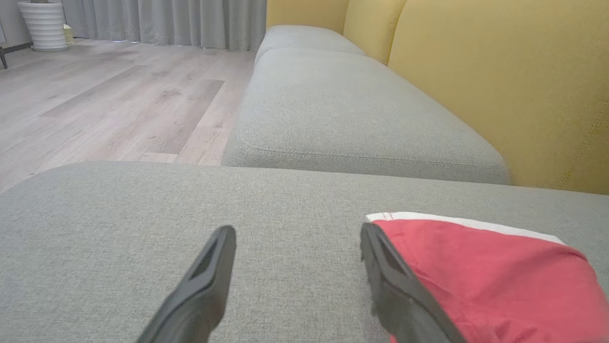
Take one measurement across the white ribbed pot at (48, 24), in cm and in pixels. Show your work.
True size ≈ 28.2 cm
Opposite edges: (27, 28), (63, 23)
Size in pixels = √((63 - 27)² + (28 - 23)²) = 36 px
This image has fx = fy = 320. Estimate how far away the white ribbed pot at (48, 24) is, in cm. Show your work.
Depth = focal length × true size / size in pixels = 320 × 28.2 / 36 = 250.7 cm
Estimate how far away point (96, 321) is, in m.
0.204
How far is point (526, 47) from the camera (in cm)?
64.7
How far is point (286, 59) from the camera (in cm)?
114.4
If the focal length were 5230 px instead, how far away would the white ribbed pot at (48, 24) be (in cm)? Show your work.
Depth = focal length × true size / size in pixels = 5230 × 28.2 / 36 = 4096.8 cm
